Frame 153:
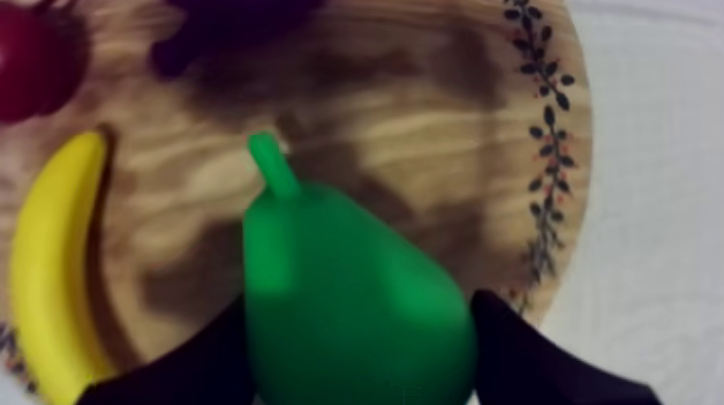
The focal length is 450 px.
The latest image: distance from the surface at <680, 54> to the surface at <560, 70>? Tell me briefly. About 10.1 centimetres, straight-line.
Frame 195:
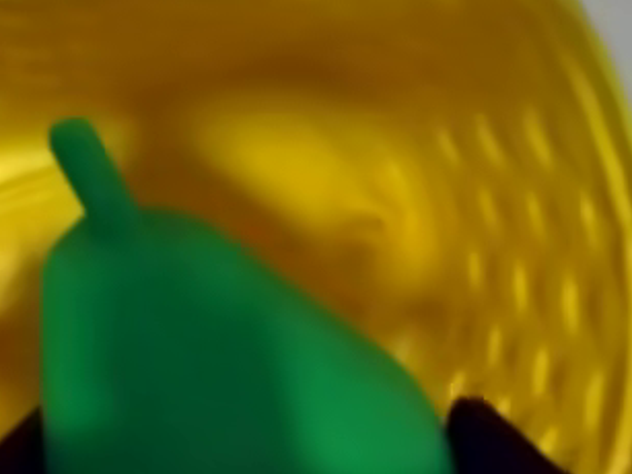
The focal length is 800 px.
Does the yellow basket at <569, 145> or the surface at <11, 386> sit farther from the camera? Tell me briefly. The surface at <11, 386>.
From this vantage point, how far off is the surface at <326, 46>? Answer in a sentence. It's about 22.2 centimetres away.
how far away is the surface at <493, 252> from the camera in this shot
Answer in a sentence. Its depth is about 23.5 centimetres.
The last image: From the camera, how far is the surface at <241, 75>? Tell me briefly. Depth: 23.0 centimetres.
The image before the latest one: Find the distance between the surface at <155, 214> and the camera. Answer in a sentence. I'd estimate 15.9 centimetres.
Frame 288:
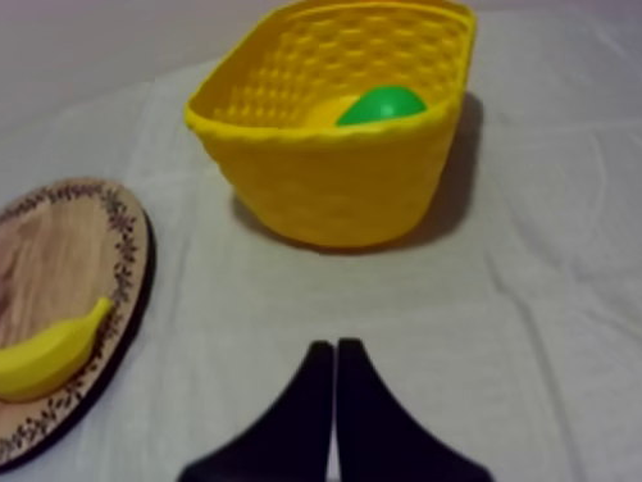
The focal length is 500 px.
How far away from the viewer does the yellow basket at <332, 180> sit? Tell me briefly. 28.2 centimetres.
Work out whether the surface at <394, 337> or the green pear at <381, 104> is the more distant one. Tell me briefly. The green pear at <381, 104>.
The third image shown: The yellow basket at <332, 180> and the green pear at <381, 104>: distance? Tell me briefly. 10.6 centimetres
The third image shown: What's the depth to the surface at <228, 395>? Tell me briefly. 28.1 centimetres or so.
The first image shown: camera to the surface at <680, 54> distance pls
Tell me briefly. Roughly 19.3 centimetres.
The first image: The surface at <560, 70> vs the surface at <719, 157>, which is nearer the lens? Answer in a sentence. The surface at <560, 70> is closer to the camera.
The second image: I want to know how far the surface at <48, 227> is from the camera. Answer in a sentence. The camera is 22.7 centimetres from the surface at <48, 227>.
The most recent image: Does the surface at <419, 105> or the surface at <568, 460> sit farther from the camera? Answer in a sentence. The surface at <419, 105> is more distant.
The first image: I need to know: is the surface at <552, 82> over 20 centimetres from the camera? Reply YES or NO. NO
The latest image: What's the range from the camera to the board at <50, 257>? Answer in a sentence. It's roughly 39.5 centimetres from the lens.
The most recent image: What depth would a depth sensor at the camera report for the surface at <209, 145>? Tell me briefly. 29.5 centimetres from the camera.
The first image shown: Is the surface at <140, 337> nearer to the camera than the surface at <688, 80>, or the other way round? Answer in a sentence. That would be the surface at <140, 337>.
